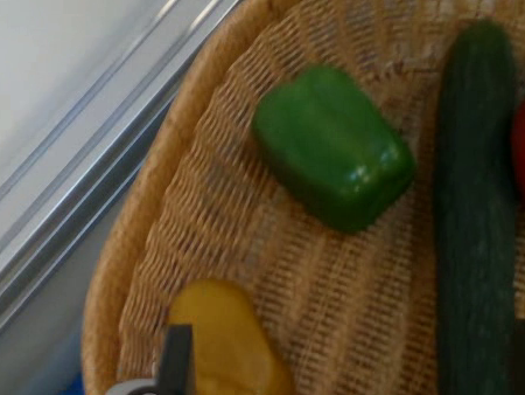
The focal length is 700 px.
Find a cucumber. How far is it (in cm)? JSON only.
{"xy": [473, 235], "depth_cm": 33.9}
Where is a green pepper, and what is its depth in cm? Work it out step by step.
Location: (333, 146)
Edges: (276, 86), (386, 209)
Apparent span = sqrt((386 - 276)^2 + (209 - 86)^2) = 165 px
Actual span ≈ 8.9 cm
Depth = focal length * actual span / apparent span = 700 * 8.9 / 165 = 37.8 cm
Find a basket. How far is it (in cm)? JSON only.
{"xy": [181, 165], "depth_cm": 39.3}
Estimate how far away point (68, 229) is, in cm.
50.7
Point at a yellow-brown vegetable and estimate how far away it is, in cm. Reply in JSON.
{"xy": [233, 364], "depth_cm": 33.1}
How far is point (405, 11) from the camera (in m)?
0.426
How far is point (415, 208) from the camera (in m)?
0.399
